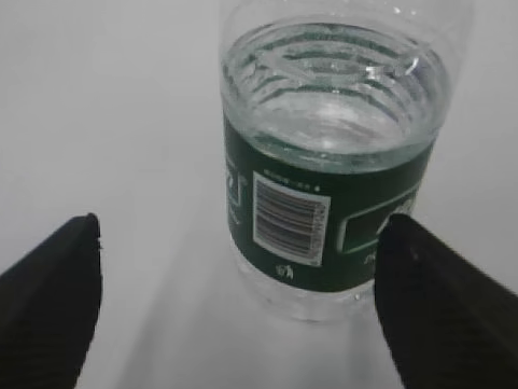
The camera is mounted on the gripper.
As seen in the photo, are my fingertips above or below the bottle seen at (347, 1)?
below

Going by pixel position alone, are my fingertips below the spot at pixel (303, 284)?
no

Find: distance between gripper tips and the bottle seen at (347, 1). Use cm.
24.9 cm

